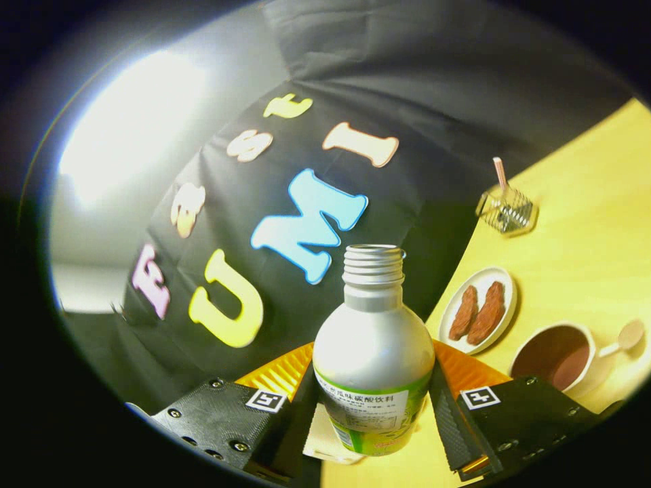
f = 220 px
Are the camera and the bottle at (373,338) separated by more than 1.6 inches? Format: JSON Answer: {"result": true}
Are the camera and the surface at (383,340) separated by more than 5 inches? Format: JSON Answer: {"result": false}
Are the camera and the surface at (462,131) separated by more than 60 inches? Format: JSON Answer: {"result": false}
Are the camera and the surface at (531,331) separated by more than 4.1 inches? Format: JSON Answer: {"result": true}
